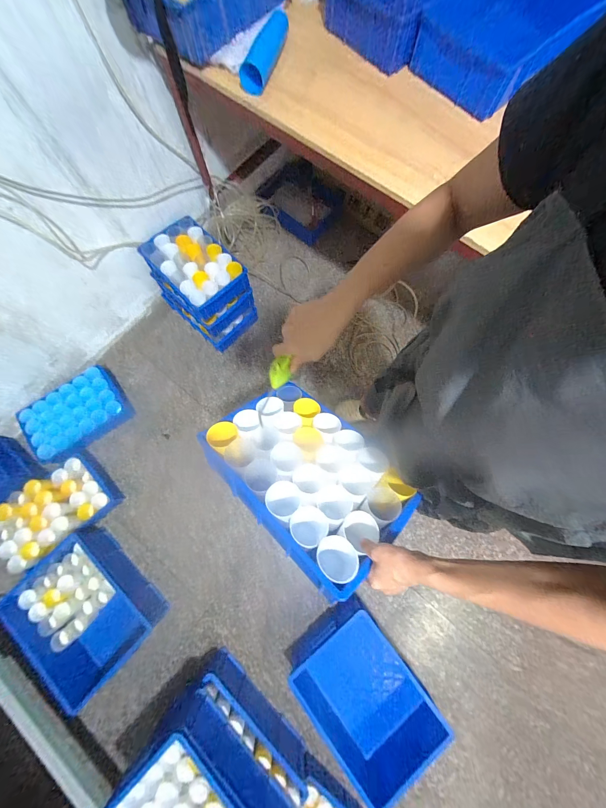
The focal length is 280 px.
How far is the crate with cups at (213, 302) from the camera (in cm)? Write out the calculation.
Opposite edges: (153, 234), (224, 307)
True span ≈ 42.7 cm
Span in the image = √((224 − 153)² + (307 − 234)²) = 102 px
Depth = focal length × true span ÷ span in the image = 280 × 42.7 ÷ 102 = 117.2 cm
